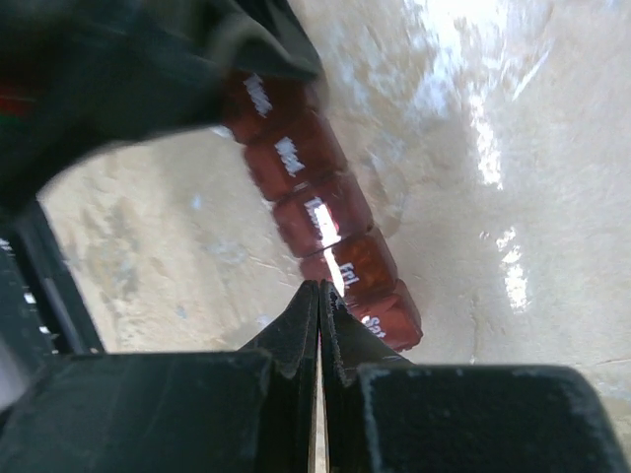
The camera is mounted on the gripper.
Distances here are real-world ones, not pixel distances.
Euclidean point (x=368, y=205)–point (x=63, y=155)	11.9 centimetres.
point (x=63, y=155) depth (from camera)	10.6 centimetres.
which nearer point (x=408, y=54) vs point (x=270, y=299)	Point (x=408, y=54).
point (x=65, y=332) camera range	27.0 centimetres.
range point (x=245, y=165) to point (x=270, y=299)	7.3 centimetres.
